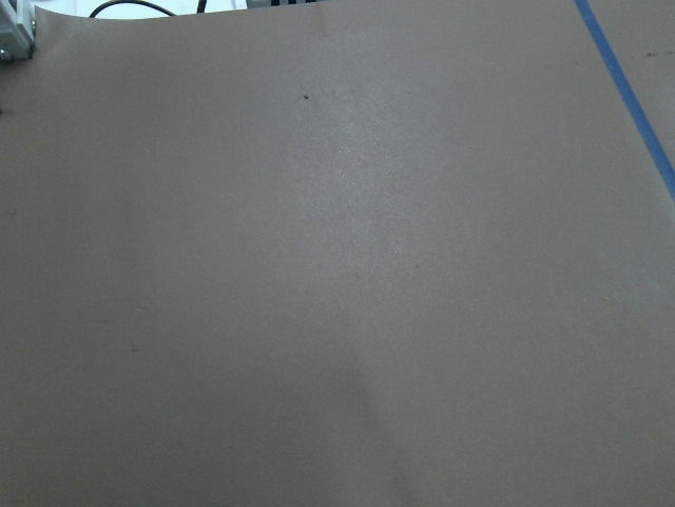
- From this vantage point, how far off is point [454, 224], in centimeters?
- Looks like 28.1 centimeters.
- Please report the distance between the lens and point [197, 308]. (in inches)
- It's roughly 9.9 inches from the lens.
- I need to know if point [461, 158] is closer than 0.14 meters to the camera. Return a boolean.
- false
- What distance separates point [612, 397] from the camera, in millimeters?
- Roughly 251 millimeters from the viewpoint.
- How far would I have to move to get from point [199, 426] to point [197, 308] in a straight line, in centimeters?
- About 5.7 centimeters.
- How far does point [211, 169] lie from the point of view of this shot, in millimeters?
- About 281 millimeters.
